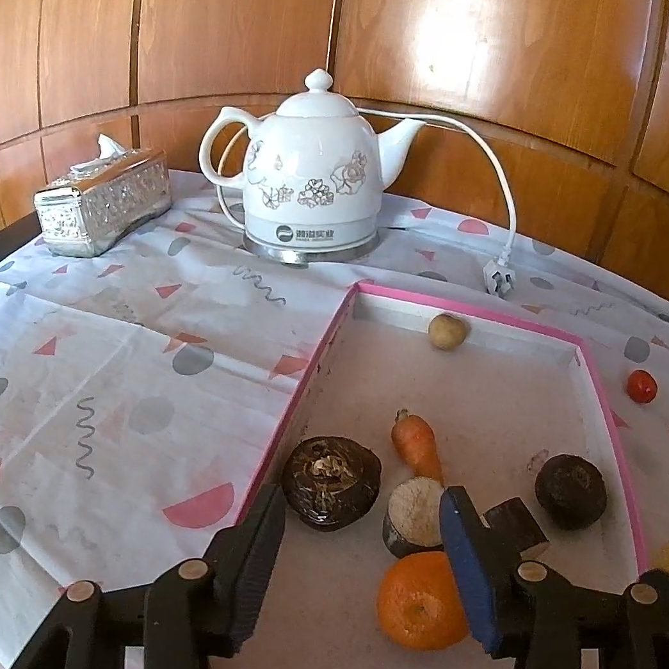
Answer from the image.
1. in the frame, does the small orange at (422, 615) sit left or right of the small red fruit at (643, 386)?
left
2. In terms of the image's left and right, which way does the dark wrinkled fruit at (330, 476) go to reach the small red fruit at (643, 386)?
right
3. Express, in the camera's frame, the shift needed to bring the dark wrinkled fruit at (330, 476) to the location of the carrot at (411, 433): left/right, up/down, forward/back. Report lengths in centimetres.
right 4.0, up 1.5 and forward 3.2
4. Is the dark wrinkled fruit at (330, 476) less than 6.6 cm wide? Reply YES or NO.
YES
